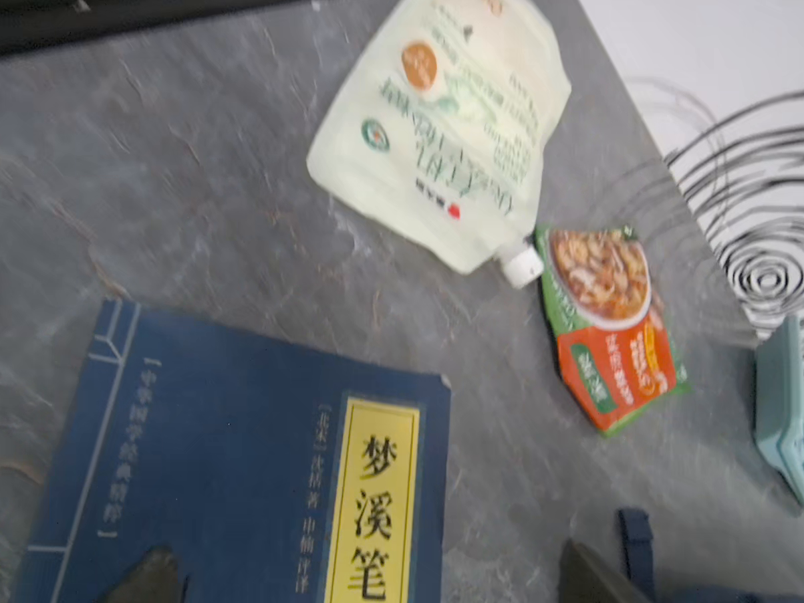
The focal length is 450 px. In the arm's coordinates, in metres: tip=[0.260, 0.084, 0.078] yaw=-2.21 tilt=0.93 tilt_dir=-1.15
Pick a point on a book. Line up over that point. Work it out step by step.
Book: pixel (234, 454)
Spot straight below the gripper: (254, 528)
Gap right in the image ≈ -0.008 m
Gap up in the image ≈ 0.022 m
Image right, in the arm's axes = (cos(yaw), sin(yaw)) = (cos(-2.21), sin(-2.21)) = (-0.597, -0.803)
Image up, in the arm's axes = (-sin(yaw), cos(yaw)) = (0.803, -0.597)
Move = gap right × image right + gap up × image up = -0.008 × (-0.597, -0.803) + 0.022 × (0.803, -0.597) = (0.022, -0.007) m
Goal = tip + move = (0.260, 0.084) + (0.022, -0.007) = (0.282, 0.077) m
Length of the move = √(0.022² + (-0.007)²) = 0.023 m
Already lined up (within 0.02 m)? 0.023 ≥ 0.02, so no
